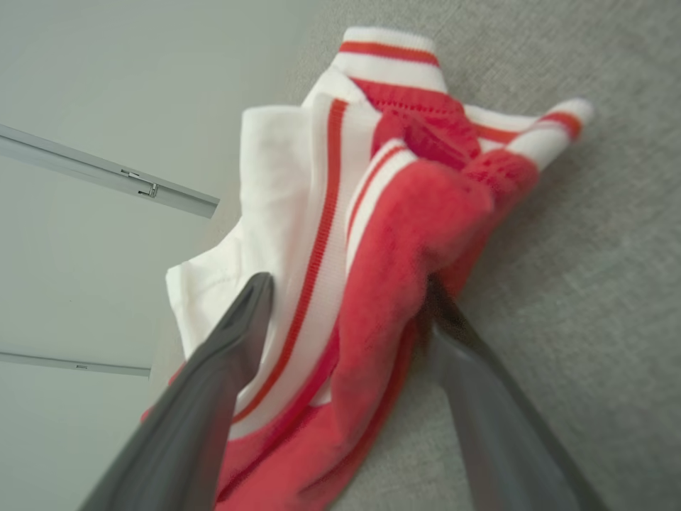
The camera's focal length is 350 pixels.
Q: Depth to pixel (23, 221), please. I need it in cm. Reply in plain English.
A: Roughly 75.1 centimeters from the viewpoint.
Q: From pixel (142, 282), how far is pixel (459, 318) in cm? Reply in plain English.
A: About 108.1 centimeters, straight-line.
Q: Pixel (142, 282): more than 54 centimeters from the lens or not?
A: yes
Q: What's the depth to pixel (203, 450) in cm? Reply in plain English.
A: Maybe 6.3 centimeters.
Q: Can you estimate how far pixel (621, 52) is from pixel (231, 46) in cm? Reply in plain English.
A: About 62.6 centimeters apart.
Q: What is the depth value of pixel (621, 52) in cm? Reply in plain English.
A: Somewhere near 7.4 centimeters.
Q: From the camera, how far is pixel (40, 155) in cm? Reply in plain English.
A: I'd say 64.6 centimeters.
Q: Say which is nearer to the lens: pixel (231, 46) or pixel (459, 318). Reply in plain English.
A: Closer: pixel (459, 318)
